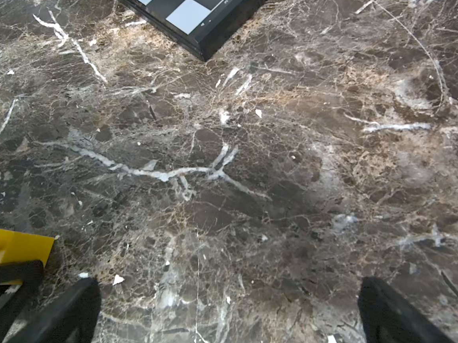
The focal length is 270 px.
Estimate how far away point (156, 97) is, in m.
0.260
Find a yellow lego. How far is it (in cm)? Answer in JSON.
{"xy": [12, 247], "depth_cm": 18.2}
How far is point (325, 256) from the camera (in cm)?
18.2
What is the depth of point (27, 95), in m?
0.289
